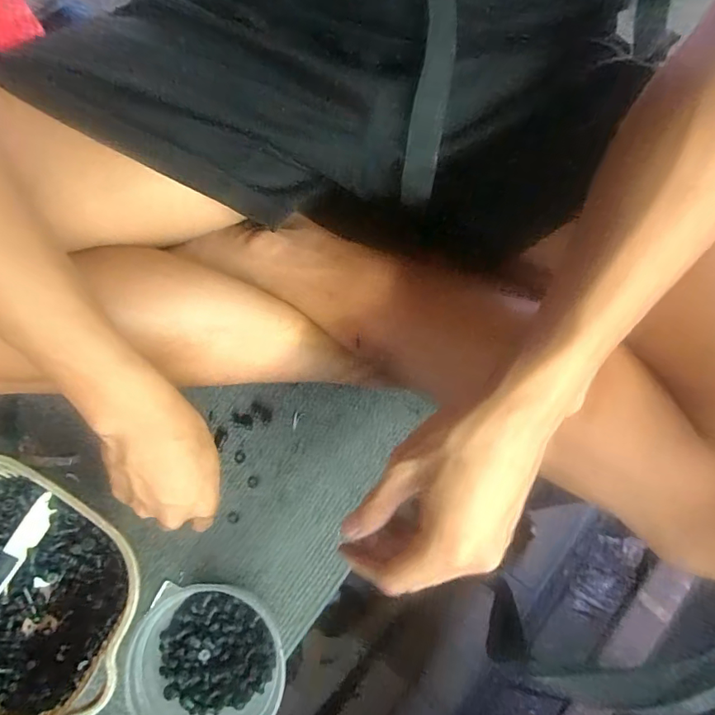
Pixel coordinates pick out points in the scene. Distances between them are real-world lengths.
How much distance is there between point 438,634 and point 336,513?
1.153 m

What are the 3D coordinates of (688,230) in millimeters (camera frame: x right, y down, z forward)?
(167, -63, 272)

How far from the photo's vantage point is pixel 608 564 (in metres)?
1.196

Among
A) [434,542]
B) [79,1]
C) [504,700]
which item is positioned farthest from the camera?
[504,700]

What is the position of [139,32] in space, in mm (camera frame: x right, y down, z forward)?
(-155, -228, 360)

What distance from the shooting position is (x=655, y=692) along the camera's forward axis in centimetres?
58.5

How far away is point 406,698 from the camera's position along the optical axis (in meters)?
1.295

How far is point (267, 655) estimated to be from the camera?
385 millimetres

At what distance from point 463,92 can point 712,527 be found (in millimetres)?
305

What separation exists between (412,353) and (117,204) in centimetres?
22.7

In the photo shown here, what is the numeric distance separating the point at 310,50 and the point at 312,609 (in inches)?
16.86

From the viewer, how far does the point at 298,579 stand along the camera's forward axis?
423 mm

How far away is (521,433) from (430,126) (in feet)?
0.751

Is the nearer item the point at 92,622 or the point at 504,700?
the point at 92,622

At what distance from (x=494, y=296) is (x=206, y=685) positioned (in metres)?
0.369

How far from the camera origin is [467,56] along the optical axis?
1.140 ft

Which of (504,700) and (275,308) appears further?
(504,700)

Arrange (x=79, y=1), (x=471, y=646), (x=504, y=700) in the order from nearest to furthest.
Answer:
(x=79, y=1)
(x=504, y=700)
(x=471, y=646)

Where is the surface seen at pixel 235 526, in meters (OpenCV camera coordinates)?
(-0.109, 0.151, 0.432)

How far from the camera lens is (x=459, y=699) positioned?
121.8 centimetres

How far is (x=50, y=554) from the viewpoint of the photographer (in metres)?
0.396

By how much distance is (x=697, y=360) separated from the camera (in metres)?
0.292

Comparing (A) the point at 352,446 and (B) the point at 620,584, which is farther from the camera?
(B) the point at 620,584
